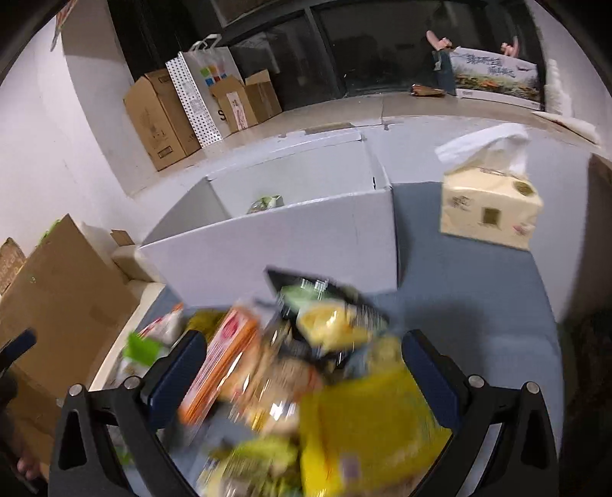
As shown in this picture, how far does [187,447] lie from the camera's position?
162 millimetres

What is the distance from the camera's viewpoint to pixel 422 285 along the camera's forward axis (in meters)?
0.227

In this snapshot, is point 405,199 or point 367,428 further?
point 405,199

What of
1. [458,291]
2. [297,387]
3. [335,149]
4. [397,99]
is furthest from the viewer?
[397,99]

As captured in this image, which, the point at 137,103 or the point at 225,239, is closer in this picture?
the point at 225,239

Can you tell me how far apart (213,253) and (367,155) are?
0.846 feet

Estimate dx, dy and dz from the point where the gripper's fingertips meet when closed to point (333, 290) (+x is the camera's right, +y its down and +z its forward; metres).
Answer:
(0.022, -0.018, 0.038)

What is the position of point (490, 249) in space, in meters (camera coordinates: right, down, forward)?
(0.234, -0.019, 0.221)

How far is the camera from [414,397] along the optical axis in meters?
0.130

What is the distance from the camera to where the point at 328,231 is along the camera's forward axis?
189mm

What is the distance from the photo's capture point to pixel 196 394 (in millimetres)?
174

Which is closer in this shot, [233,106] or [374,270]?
[374,270]

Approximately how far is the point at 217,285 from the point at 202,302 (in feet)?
0.188

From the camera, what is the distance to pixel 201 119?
0.670 meters

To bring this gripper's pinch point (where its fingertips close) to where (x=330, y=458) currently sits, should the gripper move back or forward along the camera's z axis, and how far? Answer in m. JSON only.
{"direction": "back", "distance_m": 0.020}

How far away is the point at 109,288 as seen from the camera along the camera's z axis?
67.7 centimetres

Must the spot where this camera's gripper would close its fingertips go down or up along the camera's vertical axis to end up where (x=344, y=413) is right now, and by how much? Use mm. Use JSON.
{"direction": "down", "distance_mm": 65}

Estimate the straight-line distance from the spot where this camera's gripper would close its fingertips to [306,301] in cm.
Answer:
3.5

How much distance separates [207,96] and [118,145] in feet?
1.344

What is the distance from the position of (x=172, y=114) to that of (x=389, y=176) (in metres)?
0.757

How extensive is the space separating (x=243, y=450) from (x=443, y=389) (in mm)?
129

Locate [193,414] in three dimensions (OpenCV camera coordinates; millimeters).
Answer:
(-99, 139, 168)

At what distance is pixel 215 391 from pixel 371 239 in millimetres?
192

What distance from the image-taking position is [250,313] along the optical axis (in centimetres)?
21.5

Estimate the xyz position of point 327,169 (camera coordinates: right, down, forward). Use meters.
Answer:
(0.042, -0.149, 0.347)

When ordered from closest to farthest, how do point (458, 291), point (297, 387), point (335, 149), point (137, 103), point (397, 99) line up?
point (297, 387), point (458, 291), point (335, 149), point (397, 99), point (137, 103)

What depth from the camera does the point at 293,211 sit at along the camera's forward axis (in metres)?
0.179
